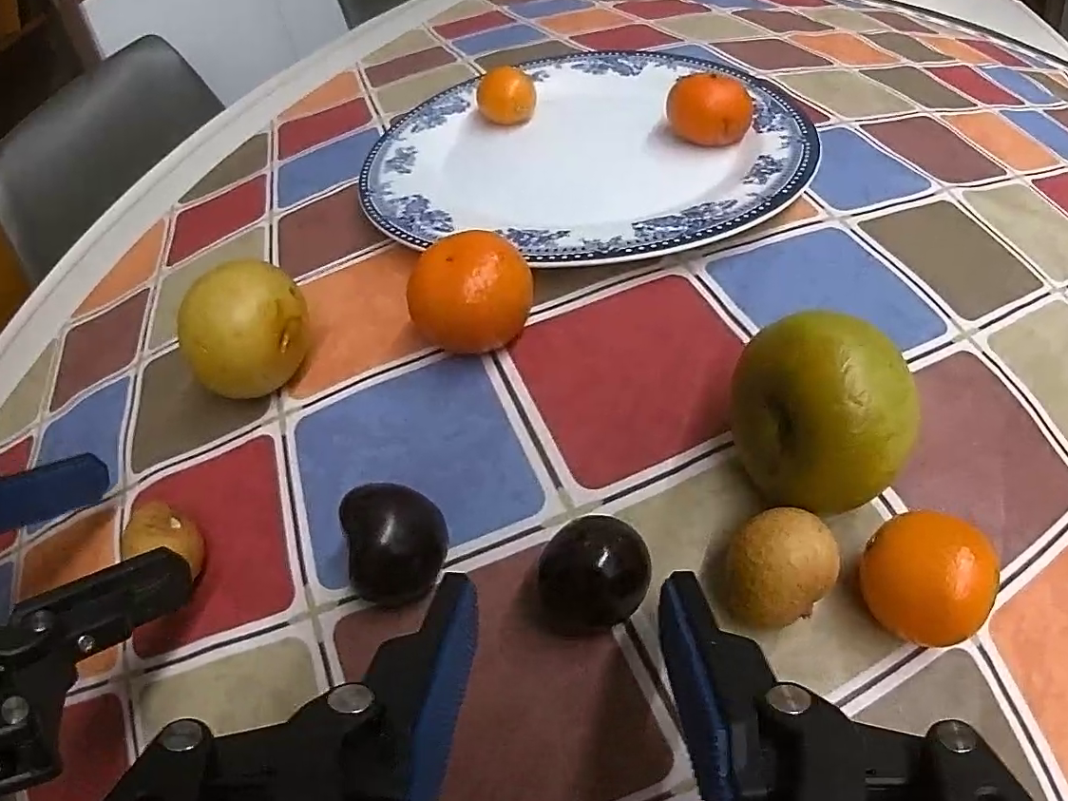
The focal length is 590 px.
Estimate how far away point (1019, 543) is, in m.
0.129
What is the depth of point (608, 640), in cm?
13.3
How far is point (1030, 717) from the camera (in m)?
0.101
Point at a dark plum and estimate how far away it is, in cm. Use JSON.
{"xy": [594, 572], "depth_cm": 12.2}
